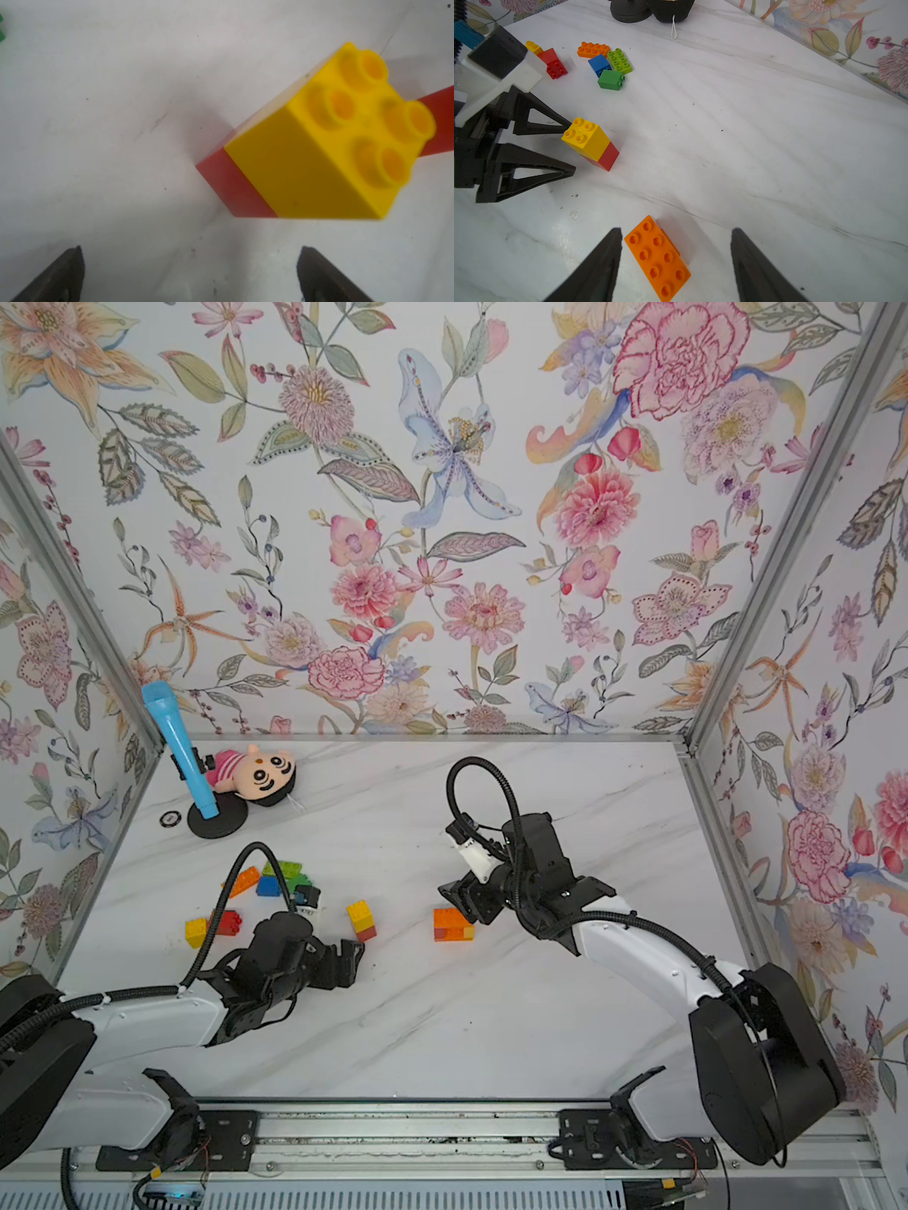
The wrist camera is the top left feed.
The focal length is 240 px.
### Looking at this photo, what's the depth of the red brick at (x=242, y=190) (cm)? Tell me briefly.
About 9.3 cm from the camera.

### what's the side-to-side gap from the fingers to the red brick at (x=242, y=190)
I need it in cm. Answer in a sentence.
That's 1.9 cm to the right.

